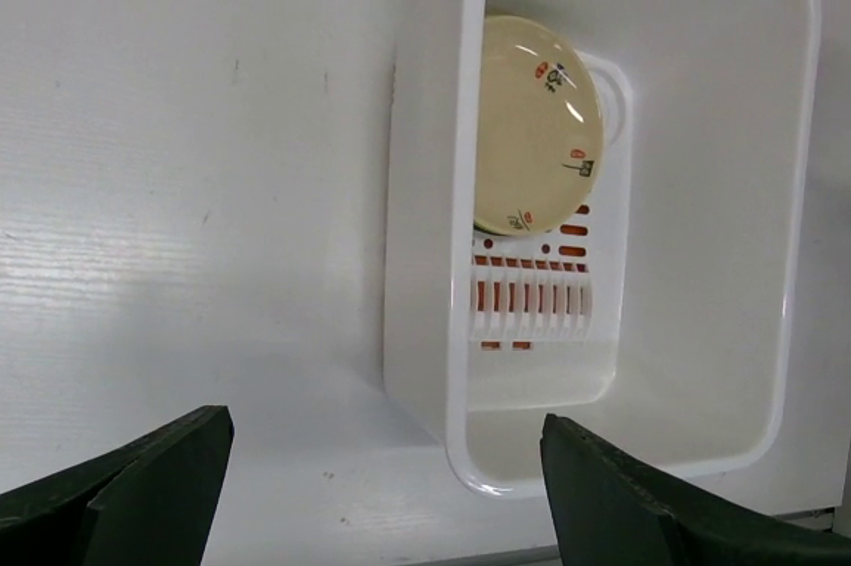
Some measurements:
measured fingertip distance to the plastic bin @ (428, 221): 21.0 cm.
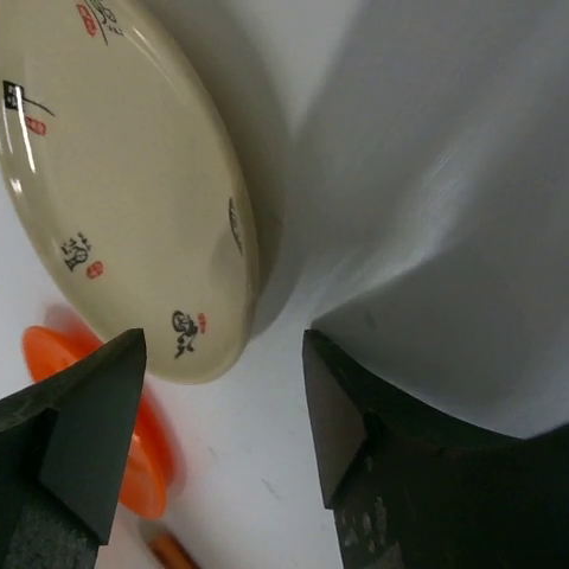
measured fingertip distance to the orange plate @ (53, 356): 19.7 cm.
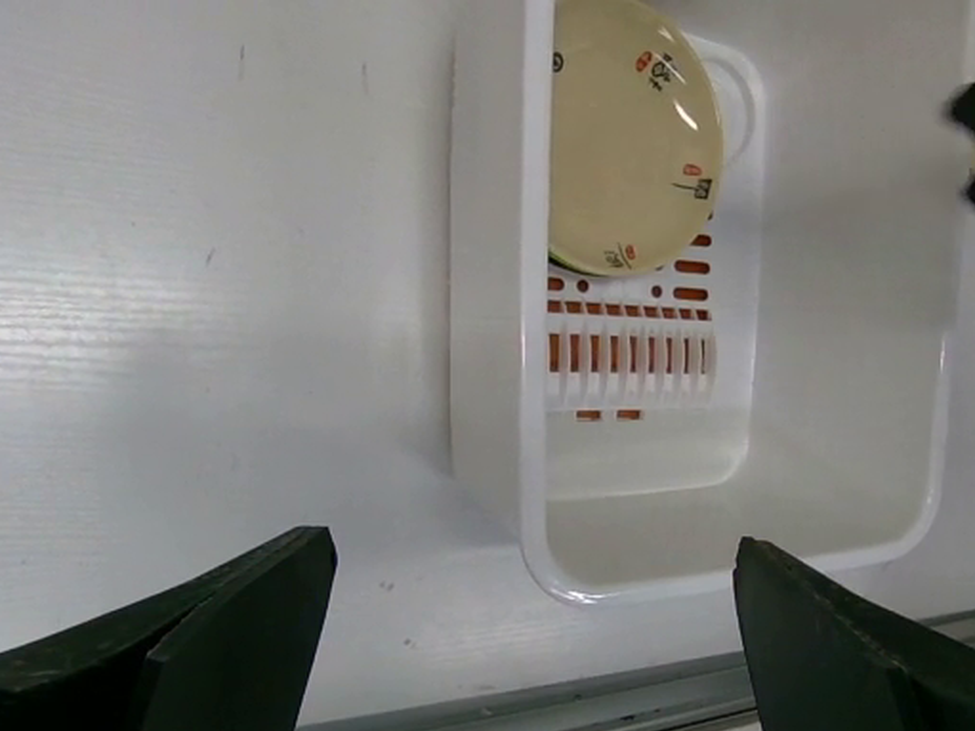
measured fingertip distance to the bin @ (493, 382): 20.8 cm.
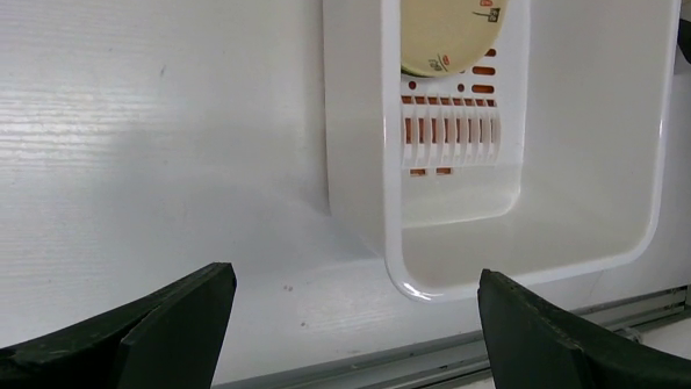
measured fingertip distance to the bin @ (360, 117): 18.0 cm.
